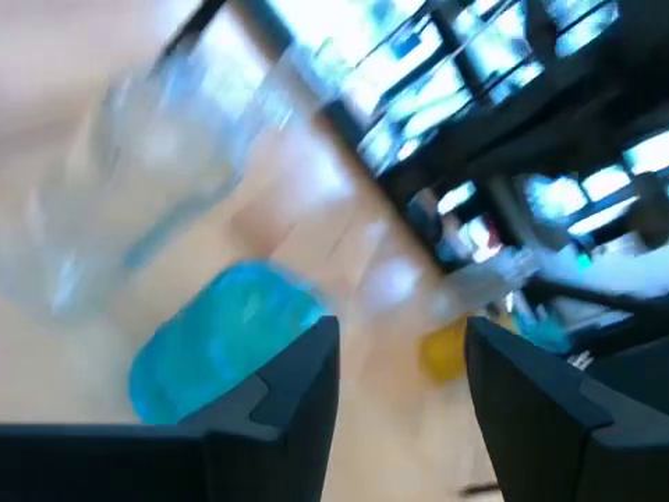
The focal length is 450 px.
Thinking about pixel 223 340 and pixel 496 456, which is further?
pixel 223 340

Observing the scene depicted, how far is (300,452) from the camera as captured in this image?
0.216 ft

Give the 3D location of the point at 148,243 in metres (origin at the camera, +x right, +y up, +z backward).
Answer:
(-0.075, 0.003, -0.186)

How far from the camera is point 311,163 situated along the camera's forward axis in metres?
0.54

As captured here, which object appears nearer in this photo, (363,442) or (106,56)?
(363,442)

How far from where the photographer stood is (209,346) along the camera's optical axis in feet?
0.60

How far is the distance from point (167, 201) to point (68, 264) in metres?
0.07

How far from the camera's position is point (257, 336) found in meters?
0.19

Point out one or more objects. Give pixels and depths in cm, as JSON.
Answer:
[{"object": "teal vase", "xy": [223, 346], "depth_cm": 18.3}]

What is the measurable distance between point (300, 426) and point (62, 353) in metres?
0.19

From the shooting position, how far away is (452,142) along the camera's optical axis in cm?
57.9

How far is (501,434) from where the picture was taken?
0.271 feet

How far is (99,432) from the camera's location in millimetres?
36

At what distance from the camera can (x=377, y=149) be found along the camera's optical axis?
661 millimetres

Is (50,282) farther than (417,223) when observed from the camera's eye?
No

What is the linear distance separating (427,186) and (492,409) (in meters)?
0.56

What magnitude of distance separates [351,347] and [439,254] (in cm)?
28.1

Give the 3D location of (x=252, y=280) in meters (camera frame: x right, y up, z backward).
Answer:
(-0.035, -0.013, -0.199)
